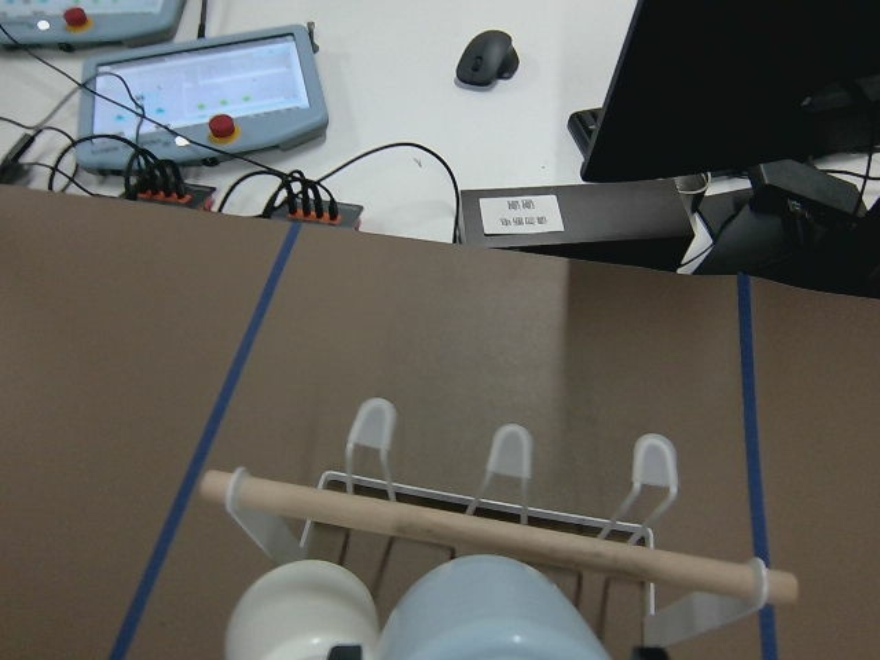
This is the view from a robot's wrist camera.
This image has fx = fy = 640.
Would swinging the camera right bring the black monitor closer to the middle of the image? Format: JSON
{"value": "yes"}
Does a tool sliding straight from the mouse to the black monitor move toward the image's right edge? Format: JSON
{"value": "yes"}
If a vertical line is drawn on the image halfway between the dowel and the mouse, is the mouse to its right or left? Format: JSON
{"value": "right"}
